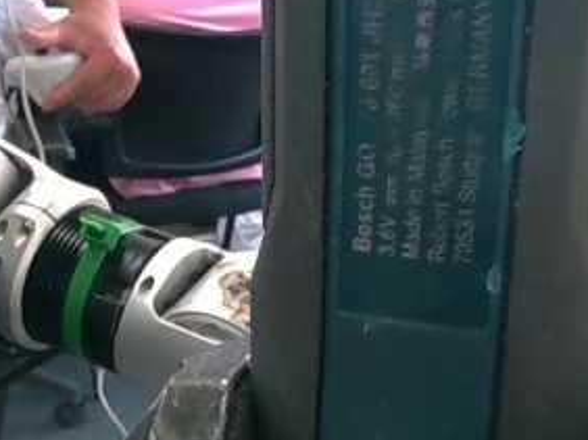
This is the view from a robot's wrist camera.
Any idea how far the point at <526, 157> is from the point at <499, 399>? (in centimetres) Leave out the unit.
2.0
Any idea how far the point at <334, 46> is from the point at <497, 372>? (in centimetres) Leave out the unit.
2.9
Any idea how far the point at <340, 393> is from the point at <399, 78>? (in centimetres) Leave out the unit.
2.7
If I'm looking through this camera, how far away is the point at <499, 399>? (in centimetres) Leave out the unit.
6.6
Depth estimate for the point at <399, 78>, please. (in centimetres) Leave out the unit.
6.3
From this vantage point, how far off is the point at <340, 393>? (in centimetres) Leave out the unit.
7.0
